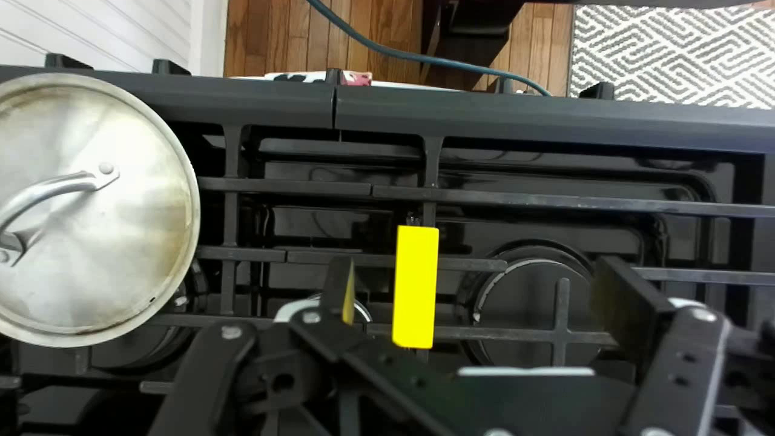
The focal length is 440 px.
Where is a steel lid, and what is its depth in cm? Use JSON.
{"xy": [103, 241], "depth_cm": 31.2}
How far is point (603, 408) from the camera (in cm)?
8.6
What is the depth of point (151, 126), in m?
0.314
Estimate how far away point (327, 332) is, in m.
0.108
